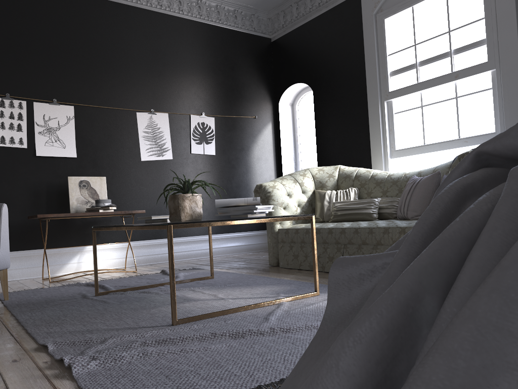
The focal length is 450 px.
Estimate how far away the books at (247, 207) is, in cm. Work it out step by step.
Endpoints: (220, 207), (273, 207)
True size ~ 37.9 cm
Size in pixels = 273 - 220 = 53 px
Distance from the camera = focal length * true size / size in pixels = 450 * 37.9 / 53 = 321.8 cm
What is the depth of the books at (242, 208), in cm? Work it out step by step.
Endpoints: (218, 208), (272, 207)
True size ~ 39.8 cm
Size in pixels = sqrt((272 - 218)**2 + (208 - 207)**2) = 54 px
Distance from the camera = focal length * true size / size in pixels = 450 * 39.8 / 54 = 331.7 cm
